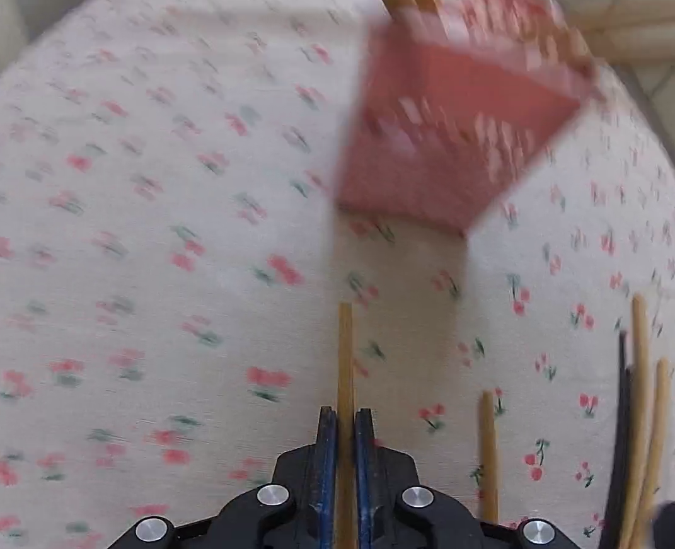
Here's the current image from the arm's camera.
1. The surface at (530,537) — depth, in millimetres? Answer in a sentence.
The estimated depth of the surface at (530,537) from the camera is 55 millimetres.
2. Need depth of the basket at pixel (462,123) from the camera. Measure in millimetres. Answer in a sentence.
The estimated depth of the basket at pixel (462,123) from the camera is 117 millimetres.
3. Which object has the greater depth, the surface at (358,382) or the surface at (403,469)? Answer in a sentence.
Comparing the surface at (403,469) and the surface at (358,382), the more distant object is the surface at (358,382).
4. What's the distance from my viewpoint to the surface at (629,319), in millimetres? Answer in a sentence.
The camera sees the surface at (629,319) at a depth of 178 millimetres.
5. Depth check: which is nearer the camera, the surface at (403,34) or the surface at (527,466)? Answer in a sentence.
Checking the surface at (403,34) against the surface at (527,466), the one with less depth is the surface at (403,34).
